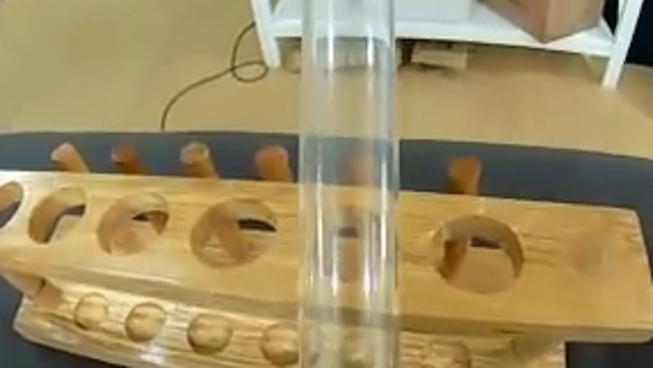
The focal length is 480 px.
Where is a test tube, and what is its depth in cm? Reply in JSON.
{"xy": [348, 46], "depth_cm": 10.3}
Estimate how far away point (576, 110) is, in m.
1.35
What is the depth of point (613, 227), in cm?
11.1
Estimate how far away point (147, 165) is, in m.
0.25
